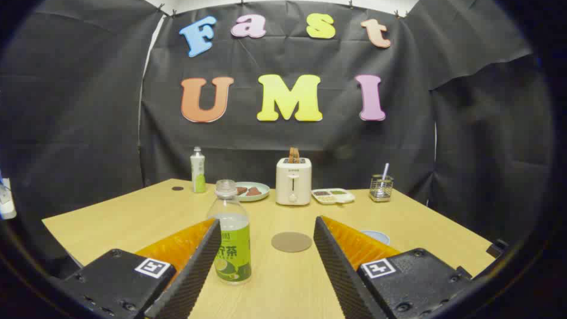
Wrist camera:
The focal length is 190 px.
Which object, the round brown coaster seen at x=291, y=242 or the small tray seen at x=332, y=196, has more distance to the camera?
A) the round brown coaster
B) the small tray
B)
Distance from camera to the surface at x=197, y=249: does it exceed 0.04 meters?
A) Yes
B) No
A)
